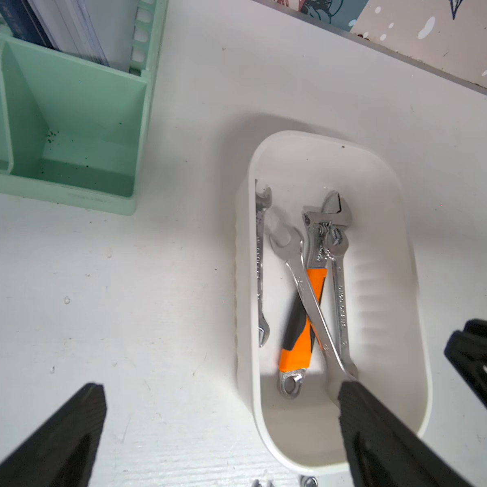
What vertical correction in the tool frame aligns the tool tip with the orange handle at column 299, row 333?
Down by 0.107 meters
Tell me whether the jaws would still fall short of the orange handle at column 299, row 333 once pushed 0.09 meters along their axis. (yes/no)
Yes
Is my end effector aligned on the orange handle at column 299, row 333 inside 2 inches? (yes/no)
No
